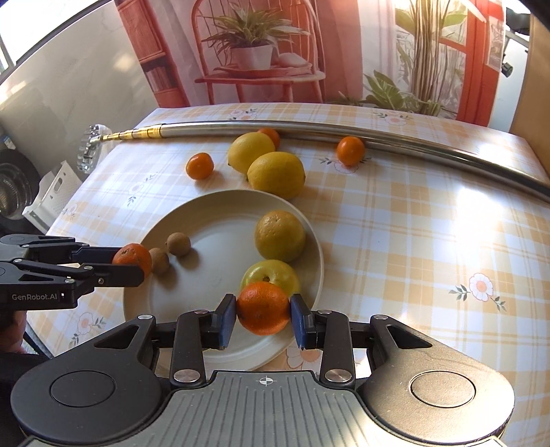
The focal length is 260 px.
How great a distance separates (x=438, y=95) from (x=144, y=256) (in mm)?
741

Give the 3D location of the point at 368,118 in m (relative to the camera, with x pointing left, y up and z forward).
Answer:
(-0.177, 0.206, 0.374)

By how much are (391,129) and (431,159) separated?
0.333 feet

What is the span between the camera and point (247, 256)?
255 mm

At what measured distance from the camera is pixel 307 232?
233 mm

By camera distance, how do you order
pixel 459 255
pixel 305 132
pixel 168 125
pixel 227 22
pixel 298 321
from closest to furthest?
pixel 298 321, pixel 459 255, pixel 305 132, pixel 168 125, pixel 227 22

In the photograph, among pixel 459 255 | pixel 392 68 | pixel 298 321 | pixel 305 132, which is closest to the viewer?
pixel 298 321

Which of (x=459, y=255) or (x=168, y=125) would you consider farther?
(x=168, y=125)

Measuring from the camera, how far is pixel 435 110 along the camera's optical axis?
517 millimetres

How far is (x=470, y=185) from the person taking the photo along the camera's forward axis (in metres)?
0.250

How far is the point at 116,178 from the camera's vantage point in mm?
418

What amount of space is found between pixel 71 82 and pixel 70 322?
50.53 inches

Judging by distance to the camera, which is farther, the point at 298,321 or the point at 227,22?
the point at 227,22

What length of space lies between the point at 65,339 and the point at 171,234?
21.0cm

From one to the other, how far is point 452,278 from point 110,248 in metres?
0.328

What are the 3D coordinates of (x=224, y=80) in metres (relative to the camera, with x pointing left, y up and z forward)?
(0.134, 0.550, 0.759)

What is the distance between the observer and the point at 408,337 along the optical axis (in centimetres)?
7.1

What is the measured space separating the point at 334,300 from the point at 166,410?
192mm

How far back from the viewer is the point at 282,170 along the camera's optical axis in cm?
26.1

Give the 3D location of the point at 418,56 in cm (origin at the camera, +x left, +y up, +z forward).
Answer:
(-39.0, 46.2, 43.1)

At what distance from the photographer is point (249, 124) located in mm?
368

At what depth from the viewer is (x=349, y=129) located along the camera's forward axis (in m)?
0.312

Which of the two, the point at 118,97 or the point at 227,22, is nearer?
the point at 227,22
